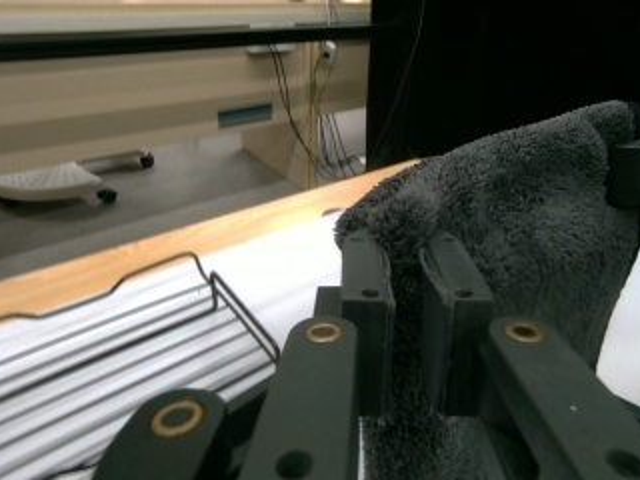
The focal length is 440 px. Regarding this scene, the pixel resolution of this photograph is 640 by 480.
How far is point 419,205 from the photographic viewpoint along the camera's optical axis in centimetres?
9.8

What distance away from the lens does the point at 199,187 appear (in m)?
1.901

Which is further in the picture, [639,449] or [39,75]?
[39,75]

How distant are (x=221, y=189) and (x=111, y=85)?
654 mm

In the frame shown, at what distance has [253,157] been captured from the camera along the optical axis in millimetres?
2179

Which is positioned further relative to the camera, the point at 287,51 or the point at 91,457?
the point at 287,51

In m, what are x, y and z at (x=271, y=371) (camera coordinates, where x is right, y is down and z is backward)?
(-0.038, 0.104, -0.349)

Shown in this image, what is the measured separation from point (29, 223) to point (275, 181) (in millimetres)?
929

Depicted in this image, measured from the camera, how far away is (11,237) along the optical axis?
1551 millimetres

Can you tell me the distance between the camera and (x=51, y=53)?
0.895m

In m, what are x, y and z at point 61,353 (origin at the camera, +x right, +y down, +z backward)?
(-0.205, 0.090, -0.361)

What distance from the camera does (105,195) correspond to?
1736 millimetres

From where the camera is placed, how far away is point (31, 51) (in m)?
0.877

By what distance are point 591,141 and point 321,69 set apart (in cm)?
161.4

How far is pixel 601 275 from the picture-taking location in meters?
0.156

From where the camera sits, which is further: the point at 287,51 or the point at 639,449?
the point at 287,51

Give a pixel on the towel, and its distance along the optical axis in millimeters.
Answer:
[521, 231], 140 millimeters

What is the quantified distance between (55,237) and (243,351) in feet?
4.805
